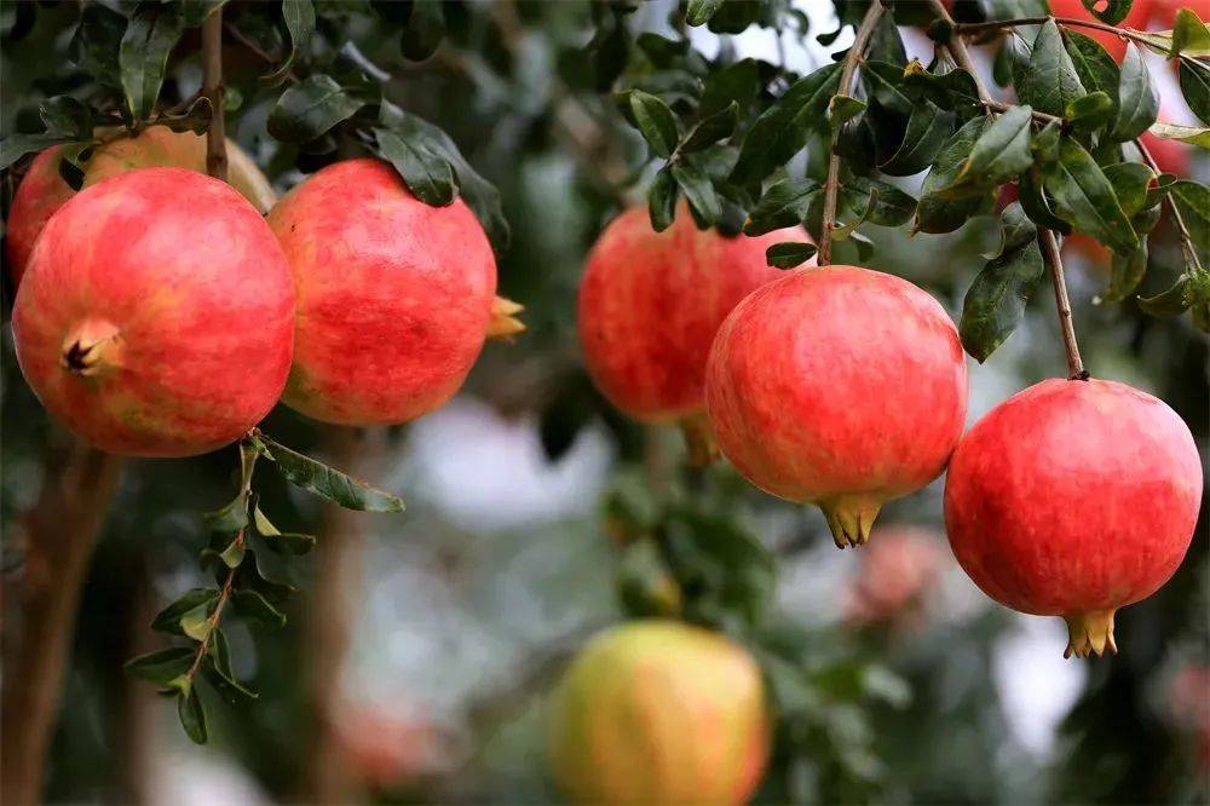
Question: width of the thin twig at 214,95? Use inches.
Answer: roughly 0.3 inches

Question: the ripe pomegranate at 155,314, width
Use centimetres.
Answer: roughly 8.1 centimetres

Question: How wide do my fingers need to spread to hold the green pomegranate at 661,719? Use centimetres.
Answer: roughly 8.4 centimetres

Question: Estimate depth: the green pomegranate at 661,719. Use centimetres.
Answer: roughly 95.6 centimetres

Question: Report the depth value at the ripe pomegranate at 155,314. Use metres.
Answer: roughly 0.585 metres

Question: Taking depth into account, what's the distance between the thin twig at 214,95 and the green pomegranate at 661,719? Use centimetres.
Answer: roughly 42.1 centimetres

